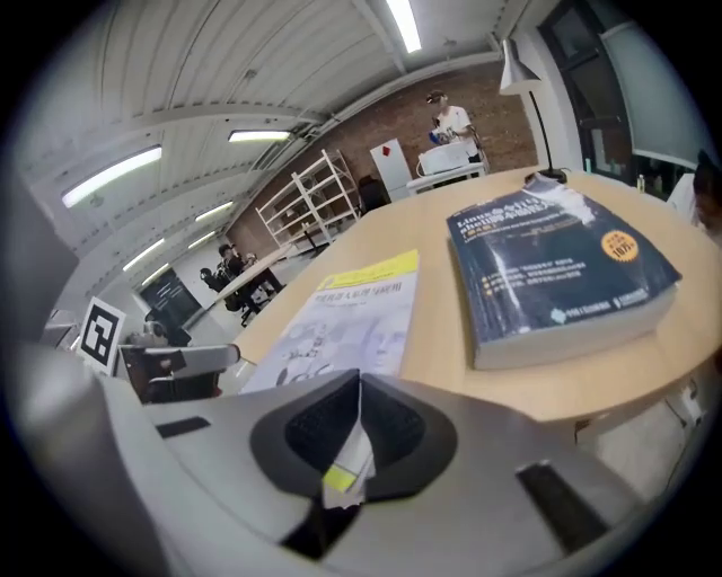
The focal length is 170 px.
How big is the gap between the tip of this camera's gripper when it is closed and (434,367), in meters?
0.070

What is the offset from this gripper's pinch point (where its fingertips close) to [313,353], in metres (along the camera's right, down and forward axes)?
(-0.045, 0.022, 0.075)

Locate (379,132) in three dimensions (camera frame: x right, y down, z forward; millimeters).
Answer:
(413, -3138, 2722)

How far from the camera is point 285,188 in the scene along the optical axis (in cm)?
360.6

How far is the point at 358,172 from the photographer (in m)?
3.447

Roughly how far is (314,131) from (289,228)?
2.917 meters

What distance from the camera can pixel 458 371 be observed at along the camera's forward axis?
109 millimetres

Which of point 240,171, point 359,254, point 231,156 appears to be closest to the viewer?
point 359,254

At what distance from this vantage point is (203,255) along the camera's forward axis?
5288mm

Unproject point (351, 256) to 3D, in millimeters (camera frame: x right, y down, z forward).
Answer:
(-20, -81, 440)

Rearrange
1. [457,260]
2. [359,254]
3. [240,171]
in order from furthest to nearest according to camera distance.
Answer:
1. [240,171]
2. [359,254]
3. [457,260]

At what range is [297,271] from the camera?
3.875 m

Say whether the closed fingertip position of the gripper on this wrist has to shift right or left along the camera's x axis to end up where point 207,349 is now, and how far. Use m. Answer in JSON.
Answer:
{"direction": "left", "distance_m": 0.156}

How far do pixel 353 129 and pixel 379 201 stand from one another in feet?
5.665

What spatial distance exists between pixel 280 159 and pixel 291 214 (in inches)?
57.86

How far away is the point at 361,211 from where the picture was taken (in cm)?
351.8

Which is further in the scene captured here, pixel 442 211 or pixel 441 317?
pixel 442 211

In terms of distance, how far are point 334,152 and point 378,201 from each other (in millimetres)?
1578

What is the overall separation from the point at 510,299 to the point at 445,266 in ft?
0.451

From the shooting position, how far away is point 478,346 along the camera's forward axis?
0.288ft

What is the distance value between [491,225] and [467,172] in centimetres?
175.9

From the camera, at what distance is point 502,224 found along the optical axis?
0.155 meters

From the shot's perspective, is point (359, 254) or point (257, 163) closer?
point (359, 254)

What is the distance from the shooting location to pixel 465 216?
0.221 m

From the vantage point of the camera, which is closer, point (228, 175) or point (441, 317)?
point (441, 317)

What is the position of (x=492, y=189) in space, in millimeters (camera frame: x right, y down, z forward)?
(427, -312, 418)

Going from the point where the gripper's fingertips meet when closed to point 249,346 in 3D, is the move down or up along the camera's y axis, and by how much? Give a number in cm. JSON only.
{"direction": "down", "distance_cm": 6.1}
